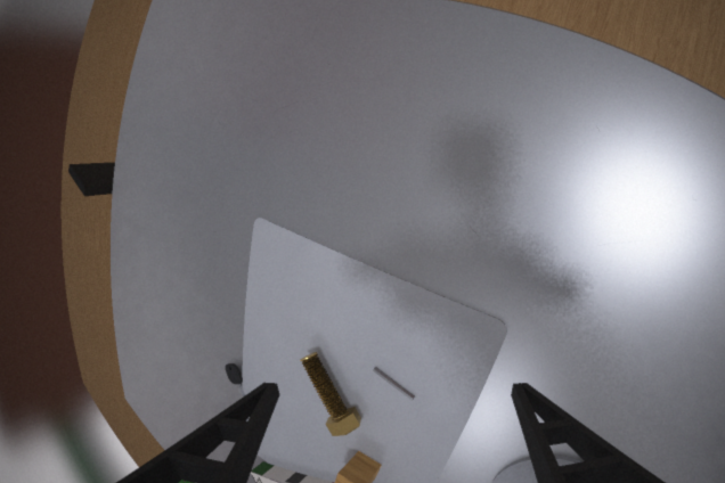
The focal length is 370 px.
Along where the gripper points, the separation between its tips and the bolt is 14.2 cm.
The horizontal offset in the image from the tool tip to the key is 17.6 cm left.
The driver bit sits 17.3 cm from the gripper's fingertips.
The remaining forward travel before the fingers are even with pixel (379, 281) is 15.4 cm.
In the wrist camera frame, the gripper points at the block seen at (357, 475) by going down.
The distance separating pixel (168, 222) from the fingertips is 38.6 cm.
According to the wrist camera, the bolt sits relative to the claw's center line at 12.9 cm down.
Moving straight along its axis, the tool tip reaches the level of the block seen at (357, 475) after 11.5 cm.
